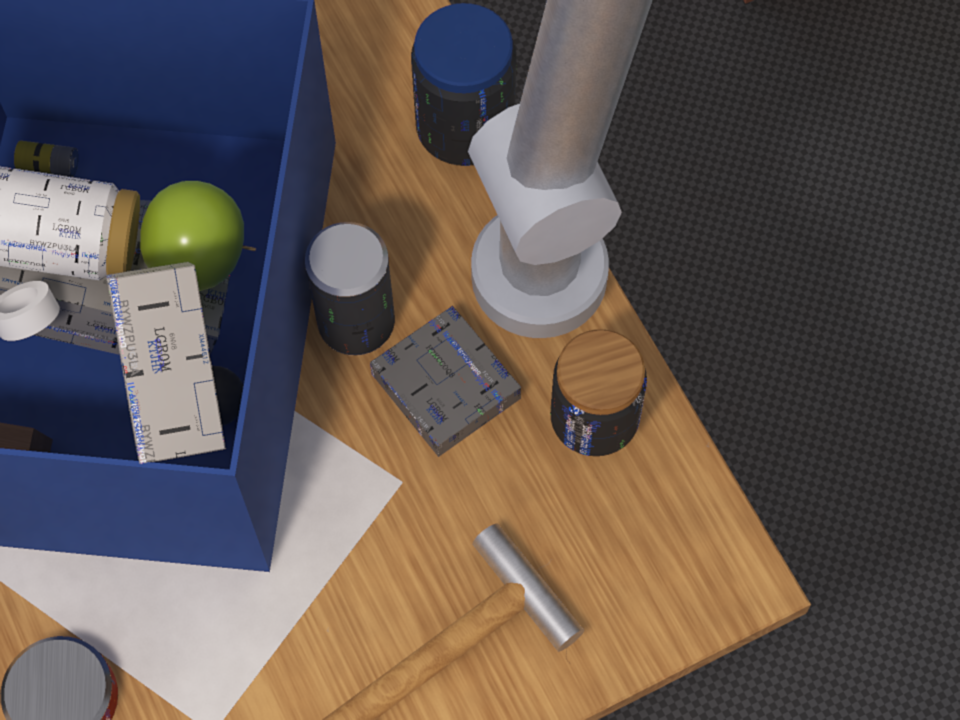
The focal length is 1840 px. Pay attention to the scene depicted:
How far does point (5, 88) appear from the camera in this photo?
160.3 centimetres

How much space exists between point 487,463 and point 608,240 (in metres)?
0.86

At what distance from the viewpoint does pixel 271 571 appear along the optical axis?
1.48 metres

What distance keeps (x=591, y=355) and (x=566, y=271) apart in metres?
0.10

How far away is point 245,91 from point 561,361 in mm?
372

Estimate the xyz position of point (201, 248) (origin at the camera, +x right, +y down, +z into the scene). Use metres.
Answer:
(-0.207, -0.083, 1.373)

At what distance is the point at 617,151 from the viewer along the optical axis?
238.2cm

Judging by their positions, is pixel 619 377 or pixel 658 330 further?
pixel 658 330

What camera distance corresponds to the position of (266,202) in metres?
1.61

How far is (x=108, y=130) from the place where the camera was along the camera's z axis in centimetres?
164.2

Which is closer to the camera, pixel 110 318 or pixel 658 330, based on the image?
pixel 110 318

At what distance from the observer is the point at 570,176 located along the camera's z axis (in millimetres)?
1364

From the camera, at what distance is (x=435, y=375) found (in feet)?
4.98

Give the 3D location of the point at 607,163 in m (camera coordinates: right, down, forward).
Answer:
(0.164, -0.253, 2.375)

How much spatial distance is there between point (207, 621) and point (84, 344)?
0.24 metres

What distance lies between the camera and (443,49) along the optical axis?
4.997 ft

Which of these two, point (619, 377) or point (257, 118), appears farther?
point (257, 118)
